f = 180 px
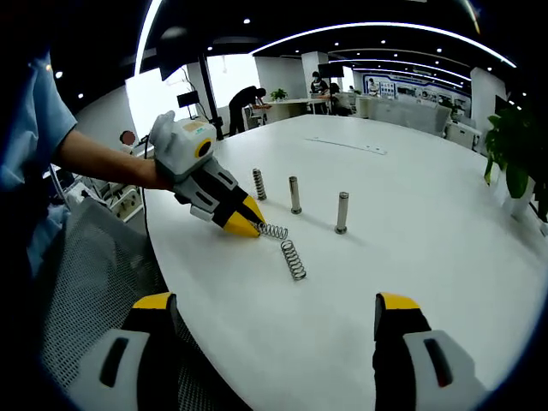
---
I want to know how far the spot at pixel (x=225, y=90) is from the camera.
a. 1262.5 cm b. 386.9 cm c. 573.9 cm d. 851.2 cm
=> b
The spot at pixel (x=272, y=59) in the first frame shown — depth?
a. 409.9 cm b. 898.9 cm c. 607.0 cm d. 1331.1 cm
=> a
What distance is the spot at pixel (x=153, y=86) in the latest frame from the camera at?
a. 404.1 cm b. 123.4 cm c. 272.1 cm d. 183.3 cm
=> c
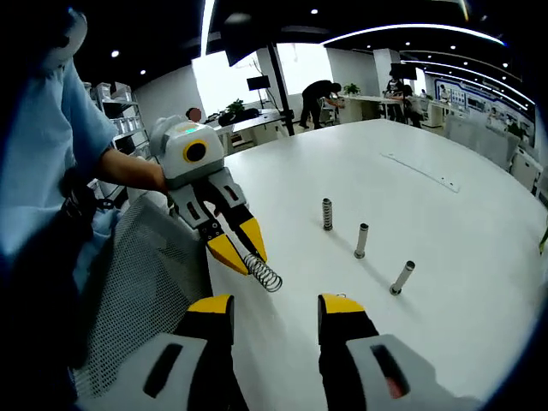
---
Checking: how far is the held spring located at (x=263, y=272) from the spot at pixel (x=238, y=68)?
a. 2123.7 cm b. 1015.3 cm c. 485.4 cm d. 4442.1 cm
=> c
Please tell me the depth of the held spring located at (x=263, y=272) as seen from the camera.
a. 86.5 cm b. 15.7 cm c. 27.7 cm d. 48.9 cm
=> b
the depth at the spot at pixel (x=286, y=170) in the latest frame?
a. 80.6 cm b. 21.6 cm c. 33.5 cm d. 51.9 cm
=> d
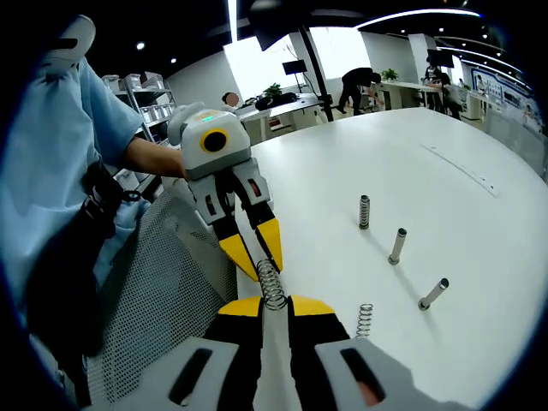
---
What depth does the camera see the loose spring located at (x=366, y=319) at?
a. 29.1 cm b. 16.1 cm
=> b
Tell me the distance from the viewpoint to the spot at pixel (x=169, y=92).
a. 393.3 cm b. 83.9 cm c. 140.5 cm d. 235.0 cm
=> d
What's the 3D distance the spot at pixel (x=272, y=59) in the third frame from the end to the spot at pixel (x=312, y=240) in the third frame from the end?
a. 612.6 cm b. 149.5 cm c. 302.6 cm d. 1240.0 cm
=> a
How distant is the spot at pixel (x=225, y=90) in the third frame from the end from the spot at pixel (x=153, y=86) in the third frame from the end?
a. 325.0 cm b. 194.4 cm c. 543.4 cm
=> b
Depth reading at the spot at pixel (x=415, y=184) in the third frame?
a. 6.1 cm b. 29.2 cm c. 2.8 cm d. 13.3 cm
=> b
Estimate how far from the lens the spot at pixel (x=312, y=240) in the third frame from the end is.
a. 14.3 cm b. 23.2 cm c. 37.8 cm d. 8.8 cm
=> b
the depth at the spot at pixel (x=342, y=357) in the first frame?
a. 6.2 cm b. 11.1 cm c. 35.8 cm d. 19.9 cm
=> b
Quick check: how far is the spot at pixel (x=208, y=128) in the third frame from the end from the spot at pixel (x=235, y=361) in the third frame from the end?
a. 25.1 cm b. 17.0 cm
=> a
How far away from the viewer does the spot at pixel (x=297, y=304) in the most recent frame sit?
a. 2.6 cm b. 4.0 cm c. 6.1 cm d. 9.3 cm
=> d
